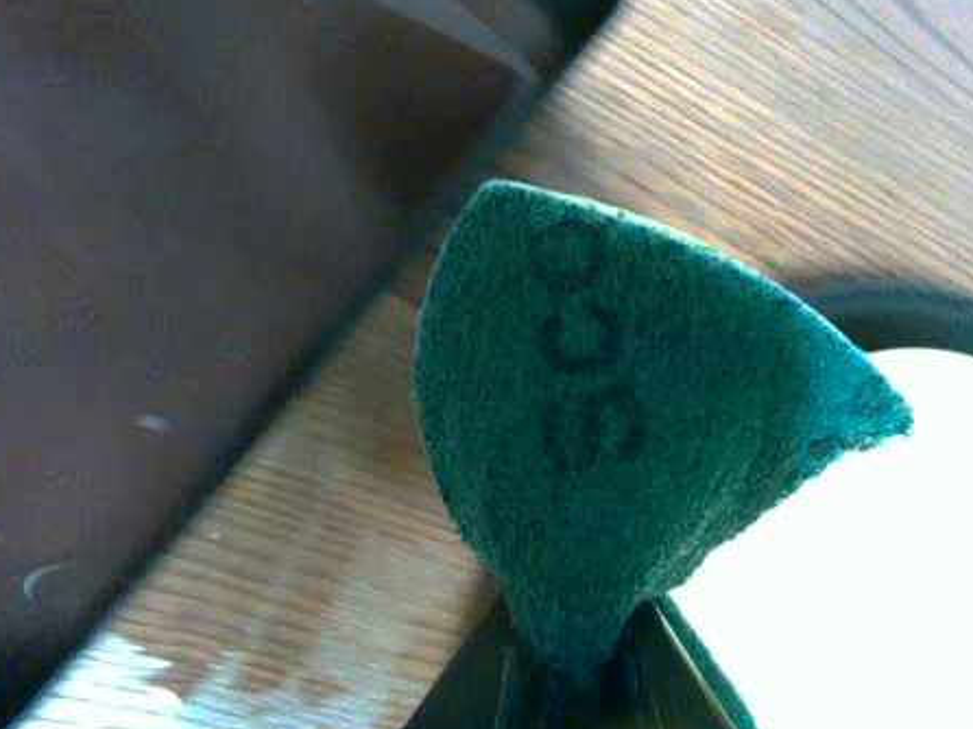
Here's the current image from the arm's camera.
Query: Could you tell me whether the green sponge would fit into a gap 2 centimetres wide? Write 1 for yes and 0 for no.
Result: 0
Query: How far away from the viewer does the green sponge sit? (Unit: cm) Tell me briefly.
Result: About 7.8 centimetres from the camera.
